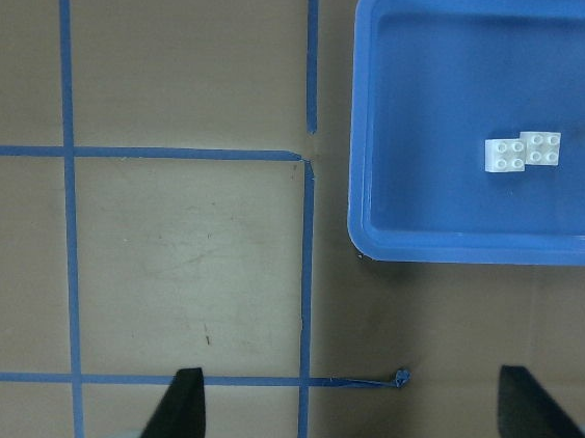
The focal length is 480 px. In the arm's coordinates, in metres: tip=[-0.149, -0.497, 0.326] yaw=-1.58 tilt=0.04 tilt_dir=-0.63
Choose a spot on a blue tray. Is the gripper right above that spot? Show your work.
Blue tray: at (467, 61)
Spot straight below the gripper: (323, 230)
Gap right in the image ~ 0.144 m
Gap up in the image ~ 0.165 m
Image right, in the arm's axes = (cos(yaw), sin(yaw)) = (cos(-1.58), sin(-1.58)) = (-0.009, -1.000)
Image up, in the arm's axes = (-sin(yaw), cos(yaw)) = (1.000, -0.009)
Move = gap right * image right + gap up * image up = 0.144 * (-0.009, -1.000) + 0.165 * (1.000, -0.009) = (0.164, -0.145) m
Target = tip + move = (-0.149, -0.497) + (0.164, -0.145) = (0.015, -0.642) m
Distance to move = sqrt(0.164**2 + (-0.145)**2) = 0.219 m
Lined up (within 0.02 m)? 0.219 >= 0.02, so no
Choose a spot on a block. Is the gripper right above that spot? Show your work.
Block: at (504, 153)
Spot straight below the gripper: (323, 230)
Gap right in the image ~ 0.175 m
Gap up in the image ~ 0.075 m
Image right, in the arm's axes = (cos(yaw), sin(yaw)) = (cos(-1.58), sin(-1.58)) = (-0.009, -1.000)
Image up, in the arm's axes = (-sin(yaw), cos(yaw)) = (1.000, -0.009)
Move = gap right * image right + gap up * image up = 0.175 * (-0.009, -1.000) + 0.075 * (1.000, -0.009) = (0.073, -0.176) m
Target = tip + move = (-0.149, -0.497) + (0.073, -0.176) = (-0.076, -0.673) m
Distance to move = sqrt(0.073**2 + (-0.176)**2) = 0.191 m
Lined up (within 0.02 m)? 0.191 >= 0.02, so no
